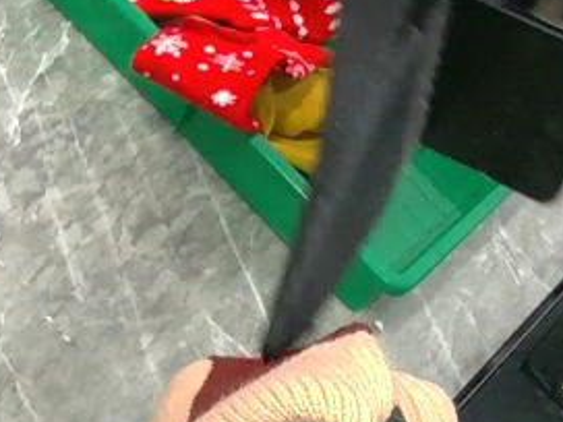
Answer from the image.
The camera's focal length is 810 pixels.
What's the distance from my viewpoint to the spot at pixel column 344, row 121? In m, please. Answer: 0.160 m
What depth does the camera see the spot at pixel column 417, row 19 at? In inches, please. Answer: 6.2 in
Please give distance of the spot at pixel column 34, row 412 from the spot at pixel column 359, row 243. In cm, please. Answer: 30.7 cm
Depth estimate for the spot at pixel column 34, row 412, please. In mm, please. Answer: 435 mm
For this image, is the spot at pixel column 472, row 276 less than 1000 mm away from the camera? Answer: Yes
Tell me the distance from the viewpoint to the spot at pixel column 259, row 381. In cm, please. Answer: 12.9 cm
